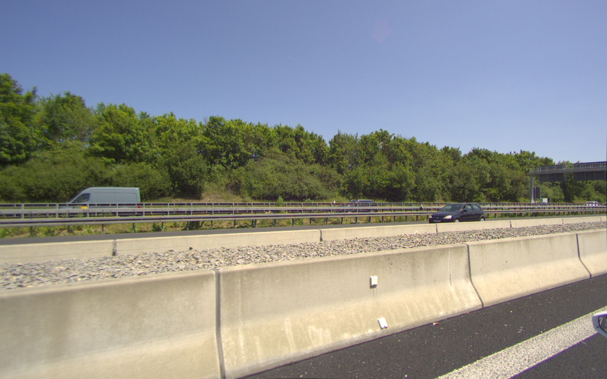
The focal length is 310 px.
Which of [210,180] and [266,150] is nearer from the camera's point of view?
[210,180]

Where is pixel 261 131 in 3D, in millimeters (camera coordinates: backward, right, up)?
(-50912, -7297, 9459)

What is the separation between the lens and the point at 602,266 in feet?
20.9

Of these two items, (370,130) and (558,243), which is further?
(370,130)

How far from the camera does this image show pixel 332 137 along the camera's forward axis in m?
57.1

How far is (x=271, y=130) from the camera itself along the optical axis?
5093cm

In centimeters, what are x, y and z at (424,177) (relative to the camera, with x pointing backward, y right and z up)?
(-5791, 2213, 266)

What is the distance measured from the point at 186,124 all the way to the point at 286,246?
40.7 meters

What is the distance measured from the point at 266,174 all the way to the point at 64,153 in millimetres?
22610

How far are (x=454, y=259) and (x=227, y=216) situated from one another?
15.3m

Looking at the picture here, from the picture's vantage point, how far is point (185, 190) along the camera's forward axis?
3781 cm

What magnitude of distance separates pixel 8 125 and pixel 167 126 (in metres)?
15.0

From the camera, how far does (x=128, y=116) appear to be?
120 feet

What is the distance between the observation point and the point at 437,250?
13.3 feet

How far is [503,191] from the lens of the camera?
7248 centimetres

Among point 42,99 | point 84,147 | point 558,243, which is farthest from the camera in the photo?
point 42,99

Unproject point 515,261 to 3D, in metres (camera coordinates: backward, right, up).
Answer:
(-5.02, 3.38, -1.07)

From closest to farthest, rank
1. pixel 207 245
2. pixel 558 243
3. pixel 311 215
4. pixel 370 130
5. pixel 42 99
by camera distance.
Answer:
pixel 207 245
pixel 558 243
pixel 311 215
pixel 42 99
pixel 370 130

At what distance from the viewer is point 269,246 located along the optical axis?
510 cm

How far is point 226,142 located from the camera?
140ft

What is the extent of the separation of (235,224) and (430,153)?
55683mm

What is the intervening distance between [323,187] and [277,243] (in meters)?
43.1

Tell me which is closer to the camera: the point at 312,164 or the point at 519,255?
the point at 519,255
